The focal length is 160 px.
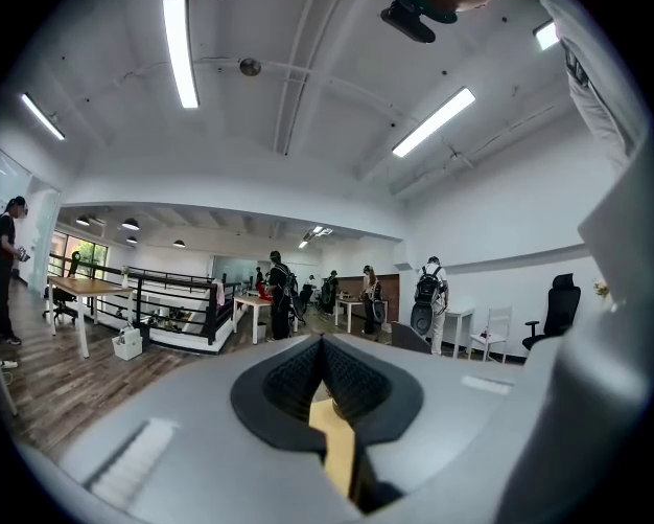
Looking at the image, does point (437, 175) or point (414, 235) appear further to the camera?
point (414, 235)

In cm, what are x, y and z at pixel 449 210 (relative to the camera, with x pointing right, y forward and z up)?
(218.5, 232.0, 90.5)

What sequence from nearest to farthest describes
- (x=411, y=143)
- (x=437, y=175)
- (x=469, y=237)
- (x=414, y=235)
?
(x=411, y=143), (x=469, y=237), (x=437, y=175), (x=414, y=235)

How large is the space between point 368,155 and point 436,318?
9.584ft

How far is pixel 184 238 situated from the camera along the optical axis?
395.2 centimetres

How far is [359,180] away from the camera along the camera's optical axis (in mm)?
2896

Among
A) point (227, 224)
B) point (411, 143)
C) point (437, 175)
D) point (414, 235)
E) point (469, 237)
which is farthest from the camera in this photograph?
point (227, 224)

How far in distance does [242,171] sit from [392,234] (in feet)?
9.698

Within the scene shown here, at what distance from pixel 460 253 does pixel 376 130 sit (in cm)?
238.7

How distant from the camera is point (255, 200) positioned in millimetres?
2156

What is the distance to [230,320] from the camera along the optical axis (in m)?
2.961

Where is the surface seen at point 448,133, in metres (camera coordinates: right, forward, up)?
(1.712, 1.499, 1.797)

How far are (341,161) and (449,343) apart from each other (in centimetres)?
391.0

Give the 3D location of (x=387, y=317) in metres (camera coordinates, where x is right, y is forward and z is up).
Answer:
(1.539, 3.792, -1.426)

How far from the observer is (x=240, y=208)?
6.759 feet

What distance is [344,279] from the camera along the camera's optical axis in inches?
228.99

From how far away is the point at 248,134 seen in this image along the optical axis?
208.0 centimetres

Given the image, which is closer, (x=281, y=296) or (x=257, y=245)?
(x=281, y=296)

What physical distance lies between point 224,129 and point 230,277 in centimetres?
398.2

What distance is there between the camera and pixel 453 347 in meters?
2.109

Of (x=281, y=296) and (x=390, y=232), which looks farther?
(x=390, y=232)

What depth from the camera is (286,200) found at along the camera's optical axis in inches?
91.86

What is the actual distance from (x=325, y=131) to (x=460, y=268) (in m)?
3.141
